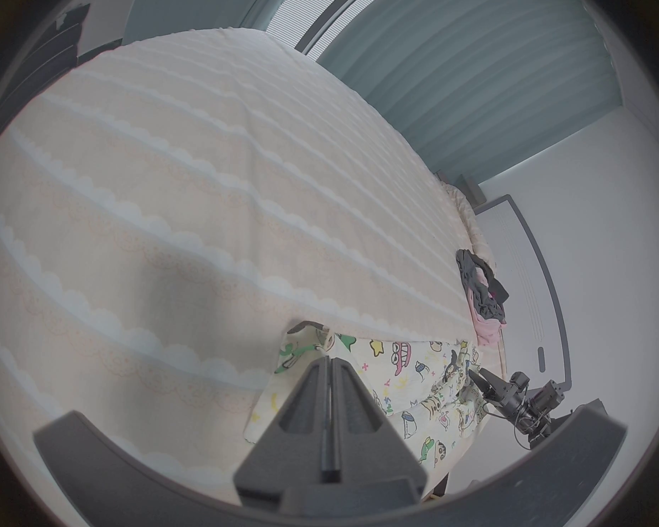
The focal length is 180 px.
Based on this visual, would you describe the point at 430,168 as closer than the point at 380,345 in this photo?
No

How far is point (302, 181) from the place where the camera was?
0.228 m

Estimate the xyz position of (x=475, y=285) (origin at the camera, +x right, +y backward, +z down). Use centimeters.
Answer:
(51.7, -54.5, 7.7)

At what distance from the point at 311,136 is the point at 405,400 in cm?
43.1

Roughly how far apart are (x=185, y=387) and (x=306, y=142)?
13.29 inches

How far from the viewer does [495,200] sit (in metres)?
1.243

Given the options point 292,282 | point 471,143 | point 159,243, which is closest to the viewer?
point 159,243

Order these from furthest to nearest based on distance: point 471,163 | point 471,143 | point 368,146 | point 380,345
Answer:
point 471,163, point 471,143, point 368,146, point 380,345

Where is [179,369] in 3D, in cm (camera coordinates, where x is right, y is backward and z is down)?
(-9.7, -8.7, 6.8)

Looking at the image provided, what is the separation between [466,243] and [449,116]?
96.4 cm

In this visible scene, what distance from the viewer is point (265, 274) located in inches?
6.03

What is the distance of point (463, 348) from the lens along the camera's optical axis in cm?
34.1

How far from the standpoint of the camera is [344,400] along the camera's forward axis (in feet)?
0.197

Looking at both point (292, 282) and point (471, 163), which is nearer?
point (292, 282)

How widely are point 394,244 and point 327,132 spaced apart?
0.264 m

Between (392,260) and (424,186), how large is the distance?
607 mm

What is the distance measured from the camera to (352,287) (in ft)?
0.700

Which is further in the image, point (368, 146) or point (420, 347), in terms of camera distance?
point (368, 146)

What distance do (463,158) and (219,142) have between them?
1.848 meters

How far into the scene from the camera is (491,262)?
0.959m

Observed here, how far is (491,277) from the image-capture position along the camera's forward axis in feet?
2.180

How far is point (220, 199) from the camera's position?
0.488ft

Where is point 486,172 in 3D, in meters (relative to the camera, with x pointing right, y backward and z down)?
(1.484, -1.306, -0.872)
